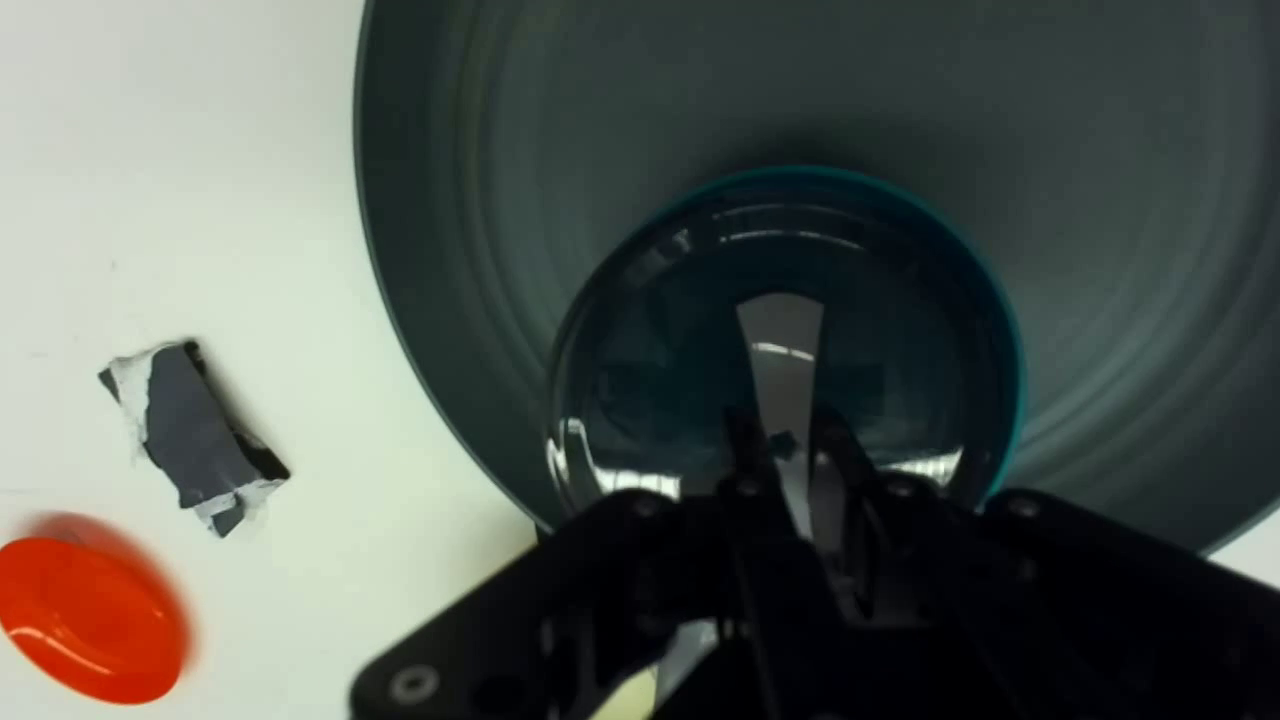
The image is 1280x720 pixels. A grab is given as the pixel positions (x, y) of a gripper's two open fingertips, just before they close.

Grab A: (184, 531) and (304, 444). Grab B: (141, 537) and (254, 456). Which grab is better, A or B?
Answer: A

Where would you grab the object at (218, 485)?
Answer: [[177, 518], [276, 412]]

